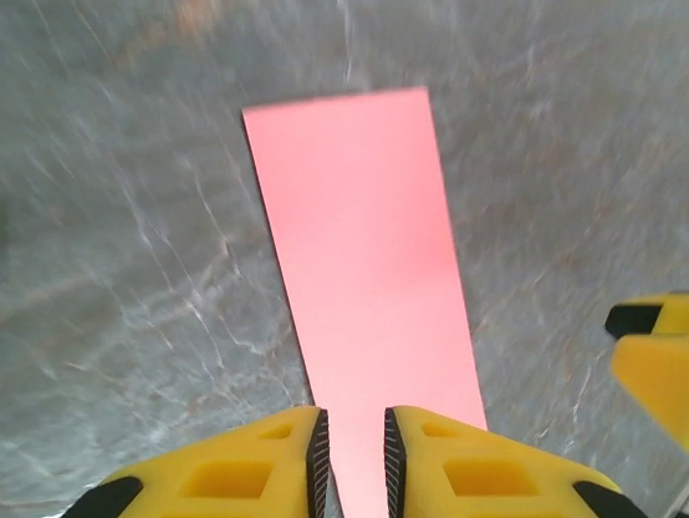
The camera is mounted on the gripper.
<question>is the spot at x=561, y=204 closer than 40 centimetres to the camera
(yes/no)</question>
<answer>yes</answer>
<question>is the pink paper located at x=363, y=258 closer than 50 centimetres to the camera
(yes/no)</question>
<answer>yes</answer>
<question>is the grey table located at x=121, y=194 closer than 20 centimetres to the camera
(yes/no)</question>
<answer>yes</answer>
